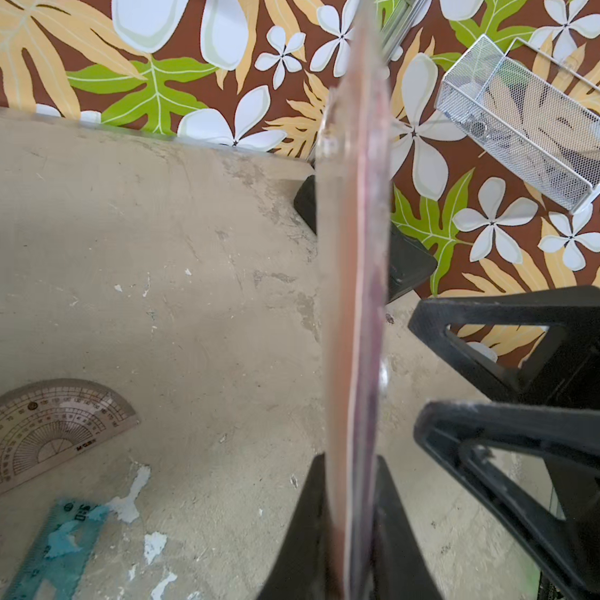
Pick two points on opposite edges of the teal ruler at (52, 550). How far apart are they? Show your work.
True size ~ 3.1 cm
Opposite edges: (34, 541), (85, 568)
Size in pixels = sqrt((85 - 34)**2 + (568 - 541)**2) = 58 px
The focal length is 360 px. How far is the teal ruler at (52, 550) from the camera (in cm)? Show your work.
Depth = focal length * true size / size in pixels = 360 * 3.1 / 58 = 19.2 cm
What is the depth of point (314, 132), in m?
0.798
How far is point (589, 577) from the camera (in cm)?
10.2
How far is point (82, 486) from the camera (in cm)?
22.5
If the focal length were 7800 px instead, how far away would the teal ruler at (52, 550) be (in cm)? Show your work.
Depth = focal length * true size / size in pixels = 7800 * 3.1 / 58 = 416.9 cm
